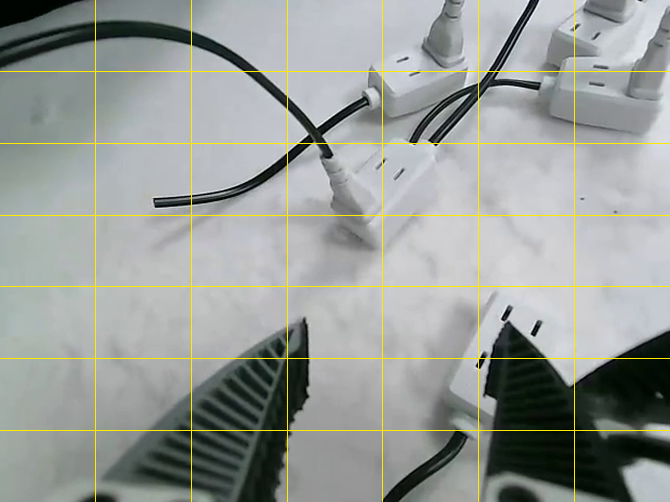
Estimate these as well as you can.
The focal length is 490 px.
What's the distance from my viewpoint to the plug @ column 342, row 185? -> roughly 20.3 cm
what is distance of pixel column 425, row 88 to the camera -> roughly 25.5 cm
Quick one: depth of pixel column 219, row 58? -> roughly 32.9 cm
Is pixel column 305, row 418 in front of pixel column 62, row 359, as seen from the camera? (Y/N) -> Y
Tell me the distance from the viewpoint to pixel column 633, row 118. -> roughly 23.2 cm
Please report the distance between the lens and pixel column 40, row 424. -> roughly 22.3 cm
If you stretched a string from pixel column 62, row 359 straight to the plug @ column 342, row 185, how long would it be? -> roughly 16.0 cm
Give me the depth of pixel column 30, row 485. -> roughly 21.0 cm
